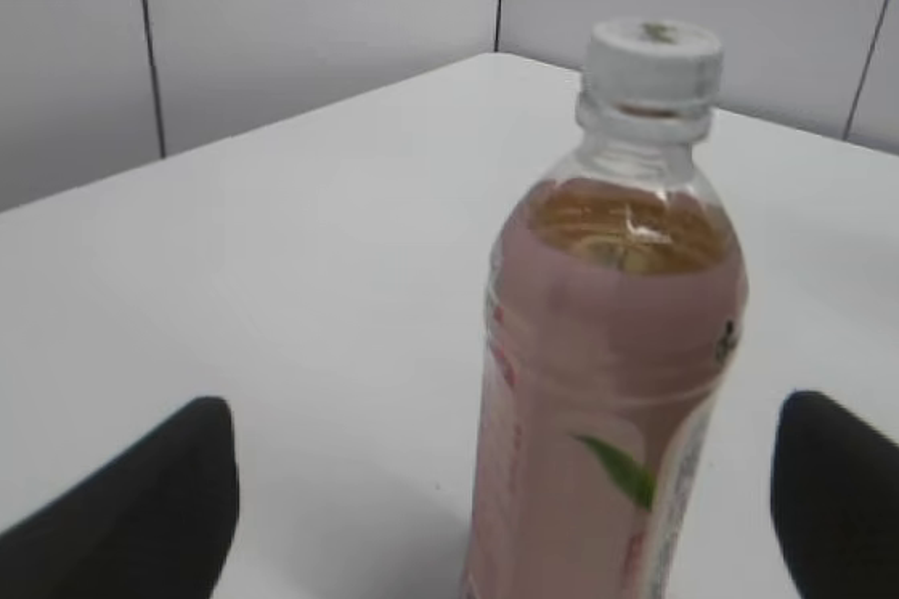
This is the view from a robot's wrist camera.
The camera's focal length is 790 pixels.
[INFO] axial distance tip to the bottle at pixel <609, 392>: 5 cm
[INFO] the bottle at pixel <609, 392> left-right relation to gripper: right
